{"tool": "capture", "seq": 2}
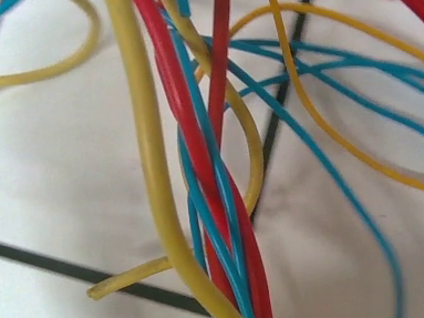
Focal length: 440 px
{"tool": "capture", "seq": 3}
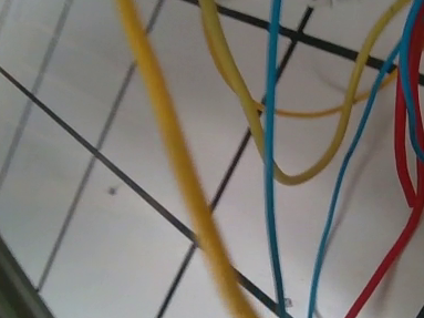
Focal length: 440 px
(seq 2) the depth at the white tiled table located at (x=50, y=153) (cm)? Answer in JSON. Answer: {"estimate_cm": 13.4}
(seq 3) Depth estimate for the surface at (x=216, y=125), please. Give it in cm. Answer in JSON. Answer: {"estimate_cm": 20.7}
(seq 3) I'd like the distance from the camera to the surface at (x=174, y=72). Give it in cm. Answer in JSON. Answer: {"estimate_cm": 23.5}
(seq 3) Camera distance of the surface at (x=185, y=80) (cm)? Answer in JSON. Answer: {"estimate_cm": 22.8}
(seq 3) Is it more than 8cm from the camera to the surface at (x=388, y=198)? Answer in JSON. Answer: {"estimate": true}
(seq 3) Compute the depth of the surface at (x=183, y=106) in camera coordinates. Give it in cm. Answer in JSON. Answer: {"estimate_cm": 22.5}
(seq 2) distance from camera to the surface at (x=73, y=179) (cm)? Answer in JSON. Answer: {"estimate_cm": 12.9}
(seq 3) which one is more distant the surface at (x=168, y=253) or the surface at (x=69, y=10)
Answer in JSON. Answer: {"estimate": "surface at (x=69, y=10)"}
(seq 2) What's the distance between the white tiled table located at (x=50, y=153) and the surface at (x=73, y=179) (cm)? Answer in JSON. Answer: {"estimate_cm": 1.2}
